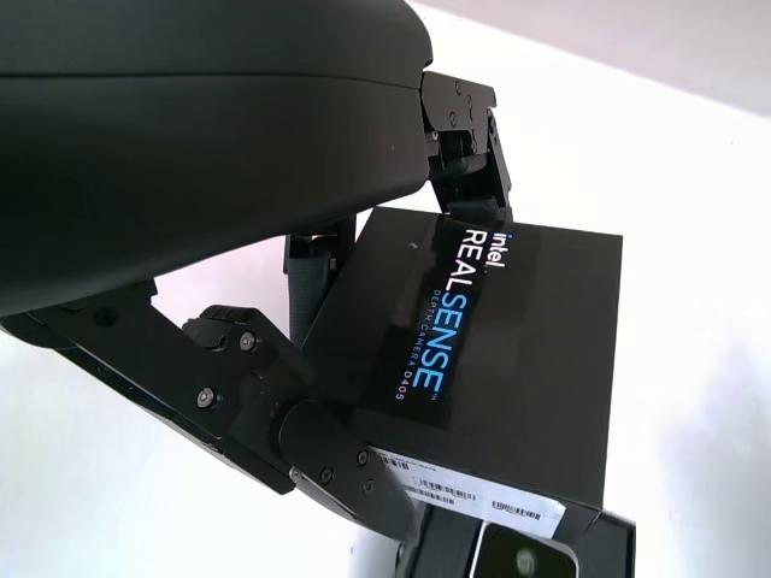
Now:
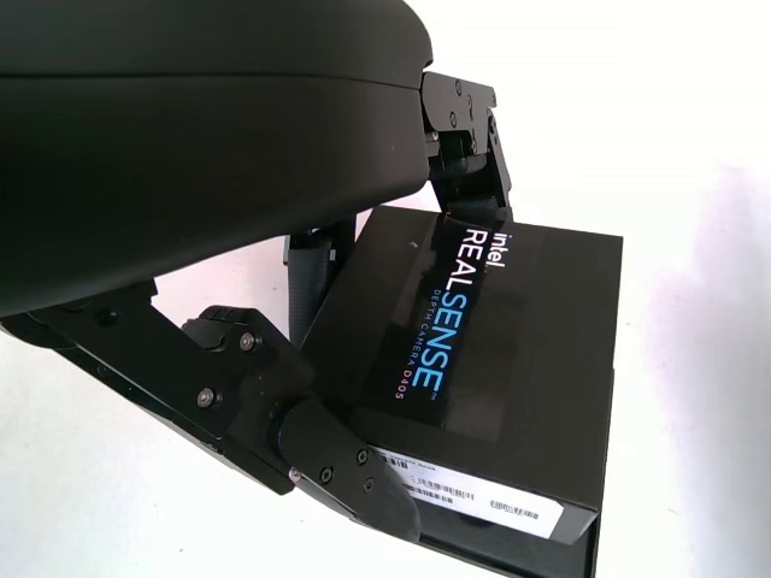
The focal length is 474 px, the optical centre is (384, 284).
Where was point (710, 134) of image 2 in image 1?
[696, 281]
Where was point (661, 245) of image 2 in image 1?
[658, 382]
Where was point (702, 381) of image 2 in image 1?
[701, 526]
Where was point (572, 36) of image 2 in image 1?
[575, 176]
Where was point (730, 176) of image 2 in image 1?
[716, 322]
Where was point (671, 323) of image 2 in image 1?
[669, 462]
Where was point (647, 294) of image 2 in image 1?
[646, 430]
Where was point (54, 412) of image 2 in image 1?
[41, 510]
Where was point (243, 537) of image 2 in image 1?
out of view
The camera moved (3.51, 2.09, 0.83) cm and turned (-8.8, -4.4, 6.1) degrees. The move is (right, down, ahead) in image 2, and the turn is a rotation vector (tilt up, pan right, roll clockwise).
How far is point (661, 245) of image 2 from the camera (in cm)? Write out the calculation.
In image 1: (658, 382)
Lens distortion: small
With the camera's turn undone = (658, 382) rotated by (8.8, 4.4, -6.1) degrees = (710, 279)
Parallax in x = 710 - 661 = 49 px
Pixels from centre = 710 - 384 = 326 px
Depth = (focal length * move right - pixels from centre * move ahead) / parallax = (474 * 3.51 - 326 * 0.83) / 49 = (1663.74 - 270.58) / 49 = 1393.16 / 49 = 28.4 cm
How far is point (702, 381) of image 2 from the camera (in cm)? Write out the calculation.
In image 1: (701, 526)
Lens distortion: small
With the camera's turn undone = (701, 526) rotated by (8.8, 4.4, -6.1) degrees = (756, 415)
Parallax in x = 756 - 702 = 54 px
Pixels from centre = 756 - 384 = 372 px
Depth = (focal length * move right - pixels from centre * move ahead) / parallax = (474 * 3.51 - 372 * 0.83) / 54 = (1663.74 - 308.76) / 54 = 1354.98 / 54 = 25.1 cm
